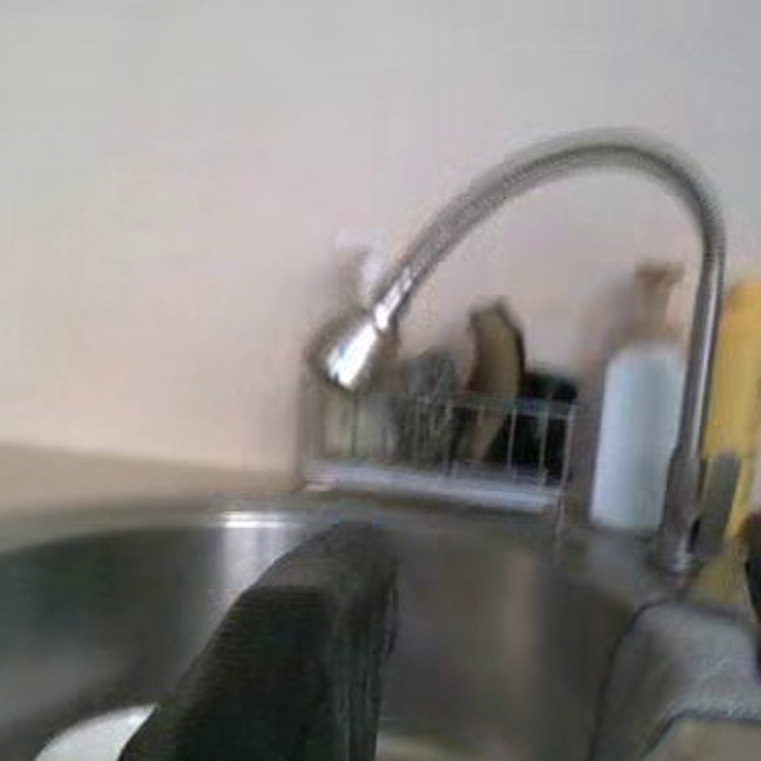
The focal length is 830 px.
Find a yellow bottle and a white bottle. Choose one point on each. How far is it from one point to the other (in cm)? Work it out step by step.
Yellow bottle: pixel (745, 352), depth ≈ 54.7 cm
White bottle: pixel (647, 373), depth ≈ 56.7 cm
Gap in the image plane ≈ 6.3 cm
Depth gap = 56.7 - 54.7 = 2.0 cm
Distance = sqrt(gap in the image plane^2 + depth gap^2) = sqrt(6.3^2 + 2.0^2) = 6.6 cm
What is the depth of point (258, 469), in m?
0.676
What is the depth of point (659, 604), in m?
0.456
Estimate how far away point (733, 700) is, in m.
0.340
